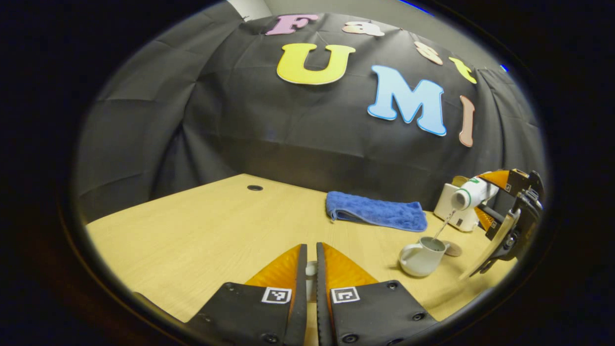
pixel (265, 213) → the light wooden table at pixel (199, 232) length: 18.3 centimetres.
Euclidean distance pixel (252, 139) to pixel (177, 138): 45.0 centimetres.
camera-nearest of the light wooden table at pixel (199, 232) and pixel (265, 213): The light wooden table at pixel (199, 232).
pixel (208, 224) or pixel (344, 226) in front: Pixel (208, 224).
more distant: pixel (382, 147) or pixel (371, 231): Pixel (382, 147).
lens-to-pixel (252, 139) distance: 63.4 centimetres.
